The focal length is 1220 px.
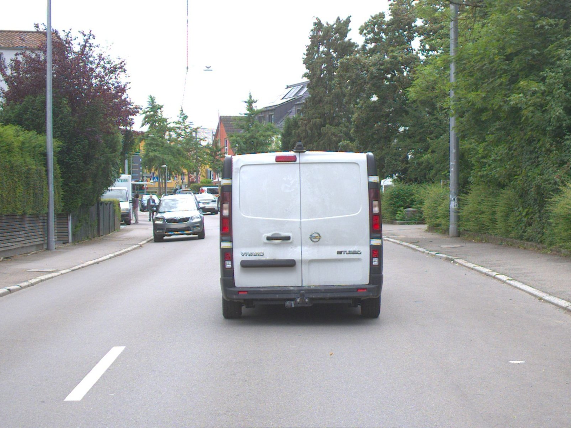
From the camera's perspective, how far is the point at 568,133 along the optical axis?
2587 centimetres

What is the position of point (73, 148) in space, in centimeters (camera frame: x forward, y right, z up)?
(3793, -656, 202)

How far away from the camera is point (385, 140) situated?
5824cm

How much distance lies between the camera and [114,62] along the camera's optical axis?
38767 mm

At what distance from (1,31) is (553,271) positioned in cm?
4699

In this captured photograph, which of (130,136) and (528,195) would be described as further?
(130,136)

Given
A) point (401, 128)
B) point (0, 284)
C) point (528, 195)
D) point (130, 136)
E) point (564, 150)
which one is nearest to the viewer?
point (0, 284)

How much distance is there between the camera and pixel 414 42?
58.2 m

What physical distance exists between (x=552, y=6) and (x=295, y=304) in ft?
61.2

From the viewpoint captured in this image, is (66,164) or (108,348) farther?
(66,164)

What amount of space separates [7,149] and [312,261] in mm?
16145

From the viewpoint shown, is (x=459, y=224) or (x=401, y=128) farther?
(x=401, y=128)

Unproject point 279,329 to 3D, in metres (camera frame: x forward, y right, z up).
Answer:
(13.66, -0.07, -1.28)

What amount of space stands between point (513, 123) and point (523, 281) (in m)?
10.3

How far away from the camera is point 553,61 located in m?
27.3

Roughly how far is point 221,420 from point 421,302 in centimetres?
850

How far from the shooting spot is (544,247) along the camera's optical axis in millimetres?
27288

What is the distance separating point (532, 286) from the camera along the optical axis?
1882cm

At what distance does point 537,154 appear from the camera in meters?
27.6

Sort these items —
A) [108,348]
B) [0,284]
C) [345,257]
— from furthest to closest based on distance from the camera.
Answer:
1. [0,284]
2. [345,257]
3. [108,348]

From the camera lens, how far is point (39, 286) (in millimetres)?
21301

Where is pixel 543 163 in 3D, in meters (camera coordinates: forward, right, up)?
(27.36, 5.79, 1.13)

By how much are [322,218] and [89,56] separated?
2656 cm
